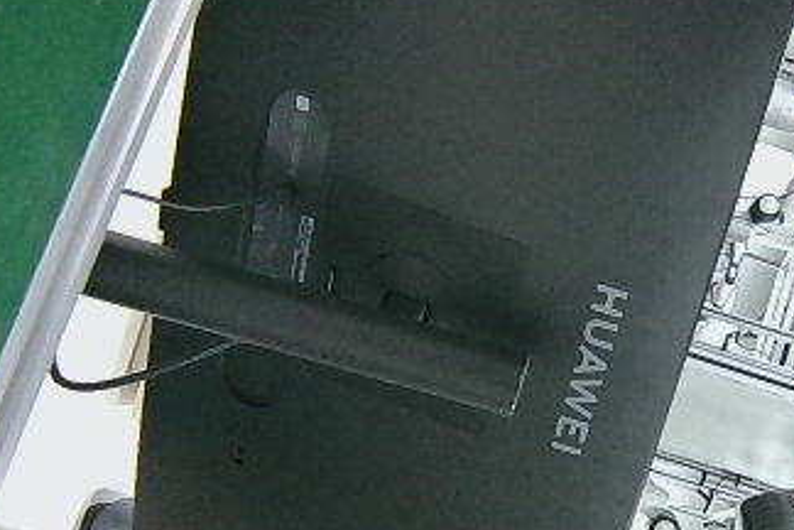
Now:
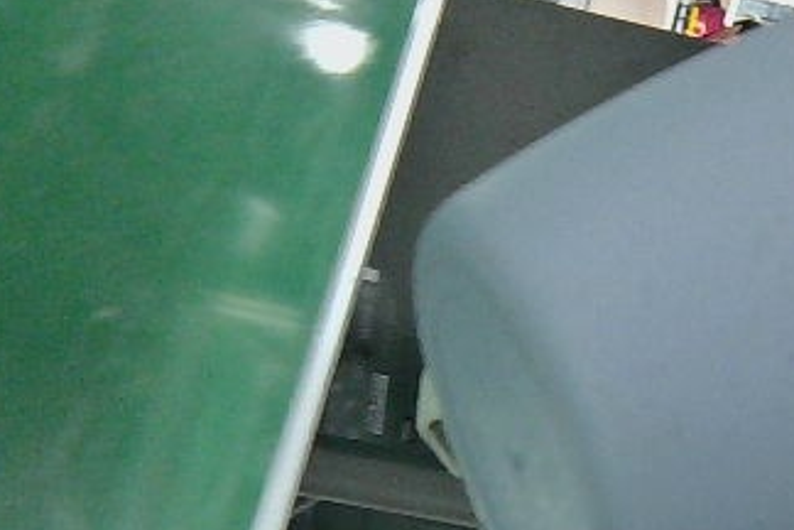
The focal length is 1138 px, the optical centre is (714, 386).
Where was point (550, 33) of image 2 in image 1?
out of view
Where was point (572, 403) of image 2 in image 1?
out of view
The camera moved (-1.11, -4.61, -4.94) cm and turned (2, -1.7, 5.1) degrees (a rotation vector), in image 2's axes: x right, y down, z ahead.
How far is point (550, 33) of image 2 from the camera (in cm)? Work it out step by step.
In image 1: out of view, so can't triangulate
Depth by eye: about 62.6 cm
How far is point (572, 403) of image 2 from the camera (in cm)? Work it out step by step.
In image 1: out of view, so can't triangulate
Depth by eye: about 9.9 cm
